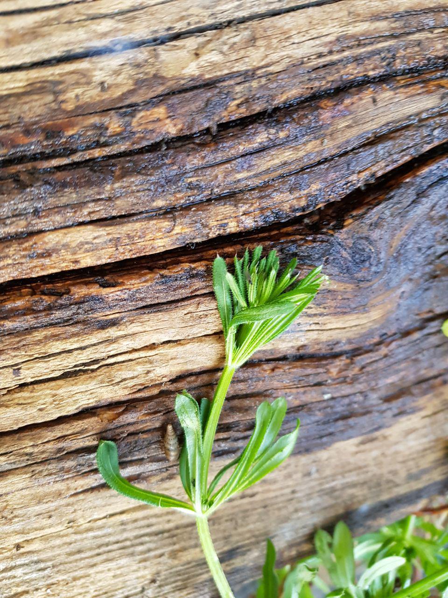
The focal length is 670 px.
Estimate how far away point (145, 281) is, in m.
0.136
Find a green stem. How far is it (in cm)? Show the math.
Location: (215, 420)
Edges: (203, 495), (227, 365)
Span in pixels = sqrt((227 - 203)^2 + (495 - 365)^2) = 132 px
Physical span: about 2.7 cm
Depth = focal length * physical span / span in pixels = 670 * 2.7 / 132 = 13.7 cm
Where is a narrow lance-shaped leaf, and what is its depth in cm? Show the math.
Location: (191, 439)
Edges: (185, 393), (198, 506)
Span in pixels = sqrt((198 - 185)^2 + (506 - 393)^2) = 114 px
Physical span: about 2.2 cm
Depth = focal length * physical span / span in pixels = 670 * 2.2 / 114 = 12.9 cm
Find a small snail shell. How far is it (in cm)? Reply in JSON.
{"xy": [171, 444], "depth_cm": 14.2}
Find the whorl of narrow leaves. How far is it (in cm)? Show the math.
Location: (258, 300)
Edges: (226, 355), (296, 259)
Span in pixels = sqrt((296 - 226)^2 + (355 - 259)^2) = 119 px
Physical span: about 2.3 cm
Depth = focal length * physical span / span in pixels = 670 * 2.3 / 119 = 12.9 cm
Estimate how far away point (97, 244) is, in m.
0.135
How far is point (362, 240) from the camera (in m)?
0.143
